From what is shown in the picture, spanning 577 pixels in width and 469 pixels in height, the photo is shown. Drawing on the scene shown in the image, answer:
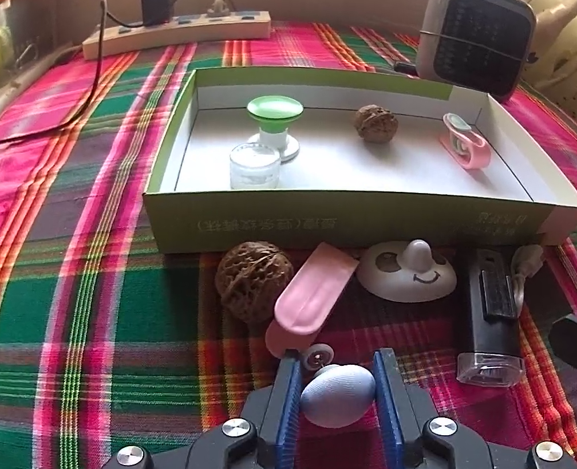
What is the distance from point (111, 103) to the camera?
0.887ft

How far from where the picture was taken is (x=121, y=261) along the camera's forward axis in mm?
157

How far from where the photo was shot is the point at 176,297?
146 mm

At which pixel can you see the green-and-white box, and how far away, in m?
[354, 224], 0.152 m

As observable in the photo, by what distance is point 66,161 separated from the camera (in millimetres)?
215

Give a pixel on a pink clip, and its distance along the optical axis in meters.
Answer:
(314, 296), 0.122 meters

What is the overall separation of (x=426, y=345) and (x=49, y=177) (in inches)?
9.84

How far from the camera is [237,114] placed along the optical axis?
0.249 metres

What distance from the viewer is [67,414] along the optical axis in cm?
10.6

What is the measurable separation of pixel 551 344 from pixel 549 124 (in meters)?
0.365

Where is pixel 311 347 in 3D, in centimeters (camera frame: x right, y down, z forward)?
(0.8, 4.0, 12.0)

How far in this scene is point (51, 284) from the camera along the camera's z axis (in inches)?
5.72

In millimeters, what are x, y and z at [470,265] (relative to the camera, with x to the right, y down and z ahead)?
(81, 13, 144)

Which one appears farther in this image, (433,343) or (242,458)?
(433,343)

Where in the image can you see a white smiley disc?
(408,273)

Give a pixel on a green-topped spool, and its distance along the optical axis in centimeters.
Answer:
[274,124], 19.6 centimeters

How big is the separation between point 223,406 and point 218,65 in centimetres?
31.8

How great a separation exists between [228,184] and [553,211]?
18.1 centimetres

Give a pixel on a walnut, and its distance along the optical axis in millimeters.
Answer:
(254, 279), 122 millimeters

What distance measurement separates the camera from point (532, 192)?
0.209 metres

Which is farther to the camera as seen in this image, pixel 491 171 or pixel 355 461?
pixel 491 171

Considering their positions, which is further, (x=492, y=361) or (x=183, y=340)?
(x=183, y=340)

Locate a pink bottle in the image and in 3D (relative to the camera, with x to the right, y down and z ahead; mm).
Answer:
[466,147], at (122, -64, 219)
